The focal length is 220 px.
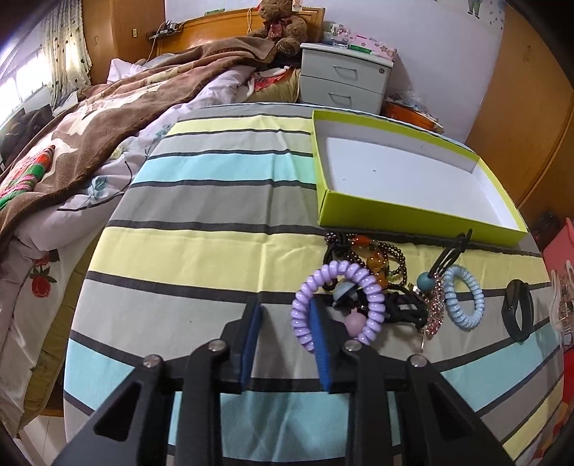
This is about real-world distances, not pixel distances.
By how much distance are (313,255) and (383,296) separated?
0.184 feet

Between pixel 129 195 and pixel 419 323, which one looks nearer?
pixel 419 323

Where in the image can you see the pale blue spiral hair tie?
(462, 297)

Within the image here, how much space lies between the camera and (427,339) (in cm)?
11.6

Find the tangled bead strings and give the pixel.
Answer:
(373, 258)

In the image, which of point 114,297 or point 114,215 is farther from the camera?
point 114,215

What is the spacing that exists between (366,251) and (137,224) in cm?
18.5

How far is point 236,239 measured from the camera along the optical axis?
0.15m

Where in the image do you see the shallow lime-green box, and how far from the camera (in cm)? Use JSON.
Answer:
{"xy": [412, 214], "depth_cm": 14.1}

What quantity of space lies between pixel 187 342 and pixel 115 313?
2.40 inches

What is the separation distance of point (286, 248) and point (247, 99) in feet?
2.38

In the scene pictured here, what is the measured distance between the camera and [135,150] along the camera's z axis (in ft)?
1.11

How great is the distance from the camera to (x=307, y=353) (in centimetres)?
11.3

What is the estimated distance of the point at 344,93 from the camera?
2.560 ft

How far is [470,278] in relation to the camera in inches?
5.35

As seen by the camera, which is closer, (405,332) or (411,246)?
(405,332)

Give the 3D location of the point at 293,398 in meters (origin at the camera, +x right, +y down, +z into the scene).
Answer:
(0.005, 0.081, 0.098)

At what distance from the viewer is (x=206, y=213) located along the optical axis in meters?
0.17

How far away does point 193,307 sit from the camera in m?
0.12

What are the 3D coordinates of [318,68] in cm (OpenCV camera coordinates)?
(14.9, -77.8, 72.3)
